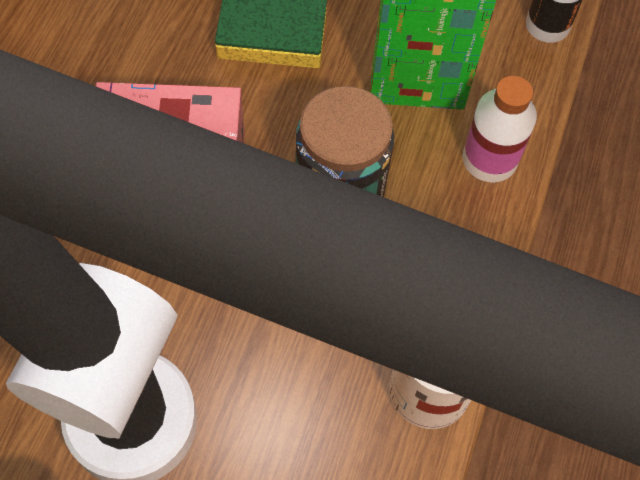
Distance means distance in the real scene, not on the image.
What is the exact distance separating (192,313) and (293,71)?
0.867ft

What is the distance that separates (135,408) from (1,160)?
348 millimetres

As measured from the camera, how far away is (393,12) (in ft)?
2.649

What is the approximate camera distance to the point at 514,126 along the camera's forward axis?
82.2 cm

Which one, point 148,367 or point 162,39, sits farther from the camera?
point 162,39

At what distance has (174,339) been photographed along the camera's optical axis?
823 millimetres

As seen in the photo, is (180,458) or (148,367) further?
(180,458)

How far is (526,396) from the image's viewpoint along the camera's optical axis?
35.3 cm

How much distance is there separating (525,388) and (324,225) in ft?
0.305

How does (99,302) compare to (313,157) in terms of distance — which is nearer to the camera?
(99,302)

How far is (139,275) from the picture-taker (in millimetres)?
847

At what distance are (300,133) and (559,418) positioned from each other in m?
0.479

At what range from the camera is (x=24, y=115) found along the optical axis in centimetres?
35.7

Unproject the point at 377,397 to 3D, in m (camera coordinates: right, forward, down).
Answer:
(0.047, 0.806, 0.130)

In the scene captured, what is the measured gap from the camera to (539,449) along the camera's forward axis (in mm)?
1721

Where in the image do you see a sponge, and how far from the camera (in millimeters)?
(272, 31), 929 millimeters

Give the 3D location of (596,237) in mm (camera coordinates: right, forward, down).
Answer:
(538, 1904, -5)

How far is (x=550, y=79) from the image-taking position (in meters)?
0.948
